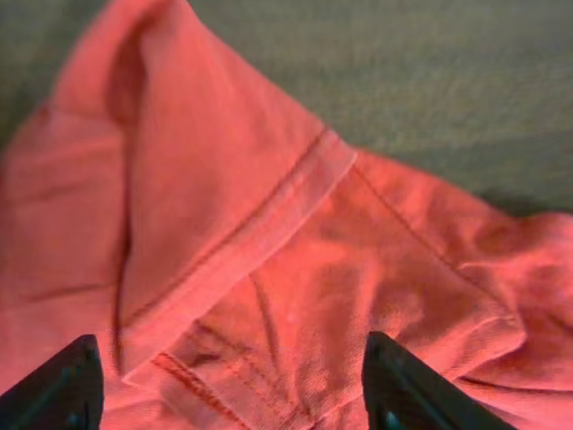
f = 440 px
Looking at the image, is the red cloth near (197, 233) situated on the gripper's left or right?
left
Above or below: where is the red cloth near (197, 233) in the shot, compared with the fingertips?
above
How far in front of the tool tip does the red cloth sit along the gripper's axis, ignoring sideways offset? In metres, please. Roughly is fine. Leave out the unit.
0.05
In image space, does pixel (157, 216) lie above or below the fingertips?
above
